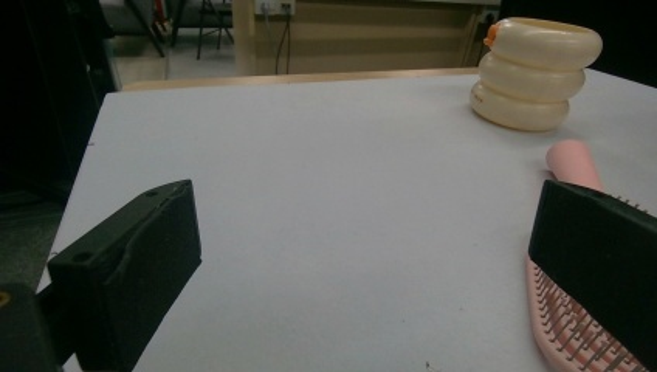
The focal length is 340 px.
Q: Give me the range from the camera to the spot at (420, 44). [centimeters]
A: It's 175 cm away.
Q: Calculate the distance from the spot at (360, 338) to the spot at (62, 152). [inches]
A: It's about 55 in.
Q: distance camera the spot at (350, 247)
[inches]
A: Close to 8 in.
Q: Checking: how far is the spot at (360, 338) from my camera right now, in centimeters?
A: 15 cm or so.
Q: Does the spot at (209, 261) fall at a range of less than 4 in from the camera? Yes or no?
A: No.
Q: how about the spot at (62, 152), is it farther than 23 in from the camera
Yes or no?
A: Yes.
